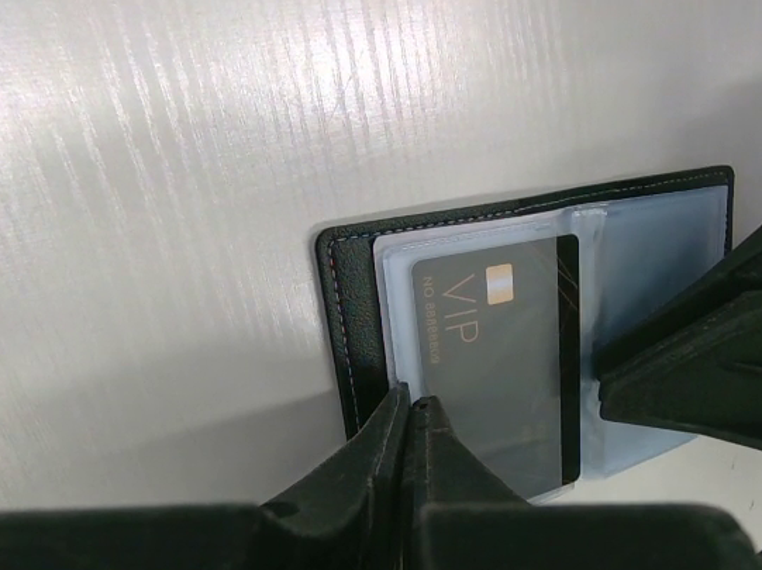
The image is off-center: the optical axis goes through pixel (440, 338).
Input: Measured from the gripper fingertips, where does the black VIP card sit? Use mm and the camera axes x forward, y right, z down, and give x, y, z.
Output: (8, 23, -26)
